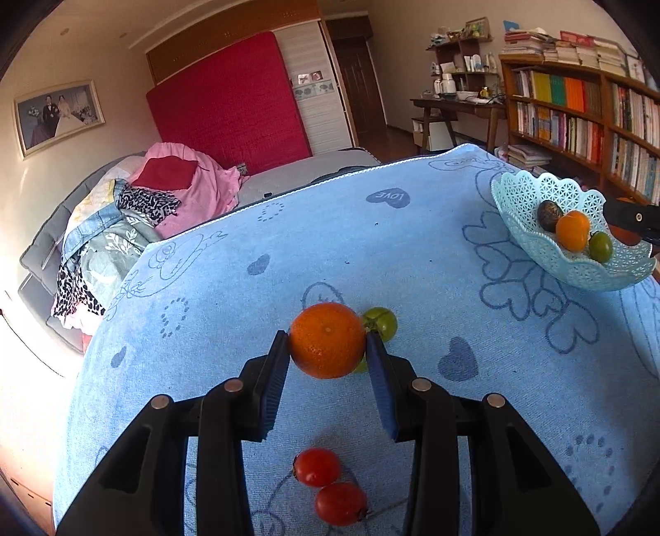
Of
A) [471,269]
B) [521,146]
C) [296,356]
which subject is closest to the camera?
[296,356]

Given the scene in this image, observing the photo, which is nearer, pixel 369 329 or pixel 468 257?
pixel 369 329

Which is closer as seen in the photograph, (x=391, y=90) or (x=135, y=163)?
(x=135, y=163)

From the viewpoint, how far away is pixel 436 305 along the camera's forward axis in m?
0.204

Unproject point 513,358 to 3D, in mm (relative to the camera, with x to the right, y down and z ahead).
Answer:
(139, 64, 145)

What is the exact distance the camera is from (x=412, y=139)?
3398 mm

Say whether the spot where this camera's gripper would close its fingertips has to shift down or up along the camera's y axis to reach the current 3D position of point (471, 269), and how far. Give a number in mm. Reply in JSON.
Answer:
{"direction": "up", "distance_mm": 38}

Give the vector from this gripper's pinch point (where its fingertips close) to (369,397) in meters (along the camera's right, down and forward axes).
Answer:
(0.029, 0.052, 0.030)

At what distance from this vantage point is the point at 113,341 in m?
0.258

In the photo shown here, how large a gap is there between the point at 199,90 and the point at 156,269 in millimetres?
3051

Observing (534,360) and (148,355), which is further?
(148,355)

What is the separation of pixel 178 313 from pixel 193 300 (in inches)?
1.04

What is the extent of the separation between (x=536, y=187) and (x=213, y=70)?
10.806ft

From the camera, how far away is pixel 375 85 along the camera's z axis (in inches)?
164.12

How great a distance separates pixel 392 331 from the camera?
0.179 metres

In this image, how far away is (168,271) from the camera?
360 mm

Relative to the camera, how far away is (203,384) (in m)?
0.193

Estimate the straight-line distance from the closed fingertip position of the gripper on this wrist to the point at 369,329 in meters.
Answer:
0.057

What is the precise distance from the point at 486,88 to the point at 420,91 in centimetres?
155.3

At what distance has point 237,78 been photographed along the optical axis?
2129 millimetres

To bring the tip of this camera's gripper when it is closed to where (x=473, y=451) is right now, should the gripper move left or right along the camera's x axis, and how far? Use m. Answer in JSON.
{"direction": "right", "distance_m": 0.047}

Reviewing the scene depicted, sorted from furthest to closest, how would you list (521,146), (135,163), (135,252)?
(135,163), (521,146), (135,252)

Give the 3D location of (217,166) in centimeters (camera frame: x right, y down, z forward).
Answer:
(-95.9, -92.2, 193.2)

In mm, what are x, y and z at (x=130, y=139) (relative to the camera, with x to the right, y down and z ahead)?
(-2138, -1444, 1834)

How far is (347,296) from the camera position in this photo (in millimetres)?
239

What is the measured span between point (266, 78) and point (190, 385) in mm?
3066

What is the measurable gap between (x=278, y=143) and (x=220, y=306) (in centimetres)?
285.7
